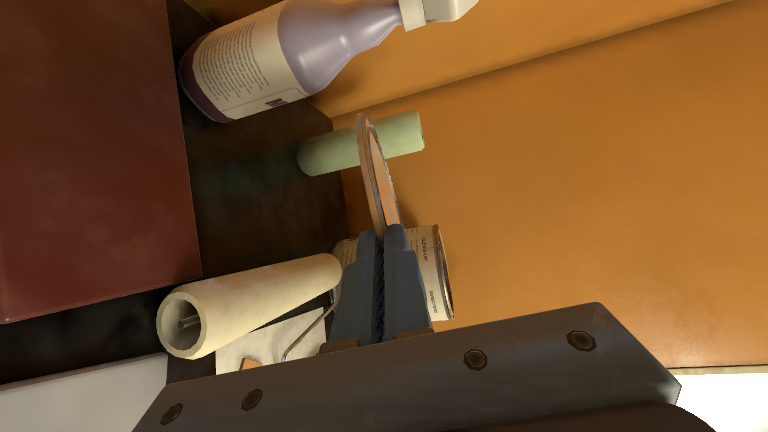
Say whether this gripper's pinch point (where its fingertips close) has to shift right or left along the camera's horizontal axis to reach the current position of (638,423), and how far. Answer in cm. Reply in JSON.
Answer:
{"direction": "right", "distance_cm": 3.7}

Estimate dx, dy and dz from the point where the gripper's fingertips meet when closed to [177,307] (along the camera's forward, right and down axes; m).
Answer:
(0.053, -0.156, 0.055)

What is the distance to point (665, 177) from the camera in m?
0.517

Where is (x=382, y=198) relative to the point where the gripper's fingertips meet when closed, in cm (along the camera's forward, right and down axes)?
(2.4, -0.2, -2.6)

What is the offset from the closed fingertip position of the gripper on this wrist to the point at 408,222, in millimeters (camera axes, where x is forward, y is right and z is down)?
(483, 56, 1)

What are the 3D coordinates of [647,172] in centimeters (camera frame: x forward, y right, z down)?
(52.4, 50.4, -8.3)

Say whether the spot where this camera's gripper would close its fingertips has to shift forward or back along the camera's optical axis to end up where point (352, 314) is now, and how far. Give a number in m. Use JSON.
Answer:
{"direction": "back", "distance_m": 0.059}

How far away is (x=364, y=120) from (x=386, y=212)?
6.0 cm

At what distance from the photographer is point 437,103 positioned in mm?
623

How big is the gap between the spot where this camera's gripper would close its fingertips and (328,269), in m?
0.228

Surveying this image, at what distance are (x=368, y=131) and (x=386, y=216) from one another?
0.193ft

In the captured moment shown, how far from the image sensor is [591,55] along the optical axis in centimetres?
54.8

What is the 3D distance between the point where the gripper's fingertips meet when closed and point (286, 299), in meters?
0.165

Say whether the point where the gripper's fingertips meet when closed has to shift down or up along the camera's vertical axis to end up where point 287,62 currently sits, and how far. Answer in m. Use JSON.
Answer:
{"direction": "up", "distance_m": 0.145}

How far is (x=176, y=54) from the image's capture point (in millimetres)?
260

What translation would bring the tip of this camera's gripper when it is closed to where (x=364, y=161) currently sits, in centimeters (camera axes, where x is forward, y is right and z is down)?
(-0.6, -1.1, -4.4)

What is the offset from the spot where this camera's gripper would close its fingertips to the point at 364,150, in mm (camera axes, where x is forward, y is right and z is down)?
(-3, -11, -51)

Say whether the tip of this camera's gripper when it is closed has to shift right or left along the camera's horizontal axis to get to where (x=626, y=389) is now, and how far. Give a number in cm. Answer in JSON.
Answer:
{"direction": "right", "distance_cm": 3.9}

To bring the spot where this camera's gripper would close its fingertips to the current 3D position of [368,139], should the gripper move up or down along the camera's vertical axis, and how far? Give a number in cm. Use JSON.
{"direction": "up", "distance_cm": 6.3}

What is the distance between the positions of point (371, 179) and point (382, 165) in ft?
0.347
